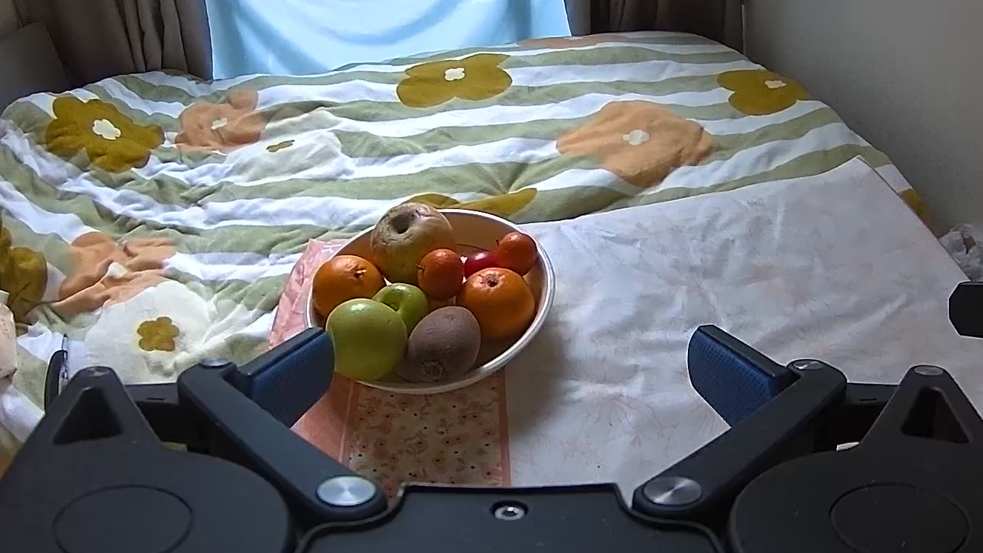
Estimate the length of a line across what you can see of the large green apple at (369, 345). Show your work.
True size ~ 5.5 cm
Edges: (359, 298), (377, 380)
Apparent size = sqrt((377 - 359)**2 + (380 - 298)**2) = 84 px
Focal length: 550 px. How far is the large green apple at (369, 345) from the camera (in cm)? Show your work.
Depth = focal length * true size / apparent size = 550 * 5.5 / 84 = 36.0 cm
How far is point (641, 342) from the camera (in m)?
0.408
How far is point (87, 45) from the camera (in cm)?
125.1
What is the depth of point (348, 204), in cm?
92.6
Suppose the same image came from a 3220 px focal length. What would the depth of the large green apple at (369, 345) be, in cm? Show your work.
Depth = focal length * true size / apparent size = 3220 * 5.5 / 84 = 210.8 cm
